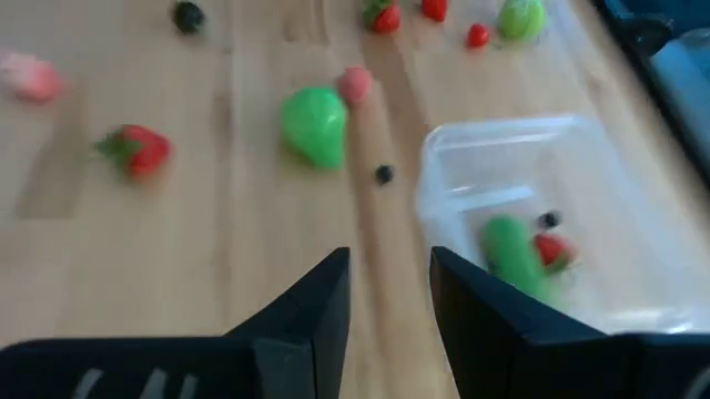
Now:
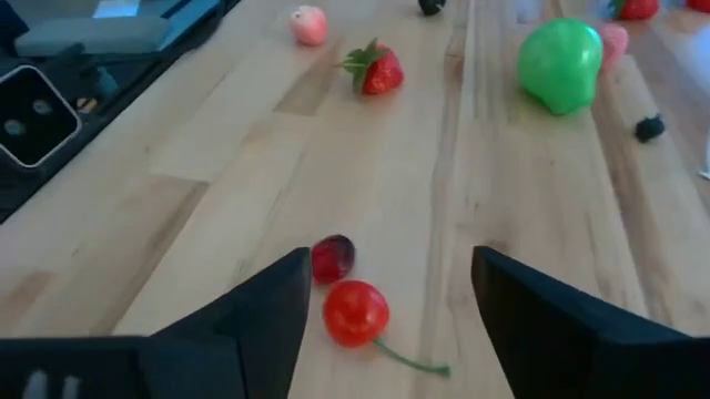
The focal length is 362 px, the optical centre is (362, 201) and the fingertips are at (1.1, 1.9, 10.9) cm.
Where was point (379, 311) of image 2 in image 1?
out of view
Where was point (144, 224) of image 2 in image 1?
out of view
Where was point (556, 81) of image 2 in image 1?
[312, 144]
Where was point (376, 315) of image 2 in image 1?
out of view
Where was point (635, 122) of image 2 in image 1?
[375, 168]
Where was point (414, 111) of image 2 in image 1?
[189, 180]
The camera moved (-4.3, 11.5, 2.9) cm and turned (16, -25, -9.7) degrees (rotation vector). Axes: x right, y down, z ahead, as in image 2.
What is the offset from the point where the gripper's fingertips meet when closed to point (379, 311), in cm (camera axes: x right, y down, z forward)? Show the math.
Match in image 1: out of view, so can't triangulate
Depth by eye ≈ 13.9 cm
Right of the camera = (x - centre x) · depth / focal length = (379 - 362) · 13.9 / 362 = 0.7 cm
Down from the camera = (y - centre y) · depth / focal length = (311 - 201) · 13.9 / 362 = 4.2 cm
From the fingertips = (right, down, depth) - fingertips = (0.7, 4.2, 13.9) - (1.1, 1.9, 10.9) = (-0.4, 2.3, 3.0) cm
Is that point where the fingertips would close? no
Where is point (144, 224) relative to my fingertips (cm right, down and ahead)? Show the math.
Match in image 1: out of view, so can't triangulate
Depth by eye ≈ 18.7 cm
Right of the camera = (x - centre x) · depth / focal length = (144 - 362) · 18.7 / 362 = -11.3 cm
Down from the camera = (y - centre y) · depth / focal length = (224 - 201) · 18.7 / 362 = 1.2 cm
From the fingertips = (right, down, depth) - fingertips = (-11.3, 1.2, 18.7) - (1.1, 1.9, 10.9) = (-12.4, -0.7, 7.8) cm
Is that point where the fingertips would close? no
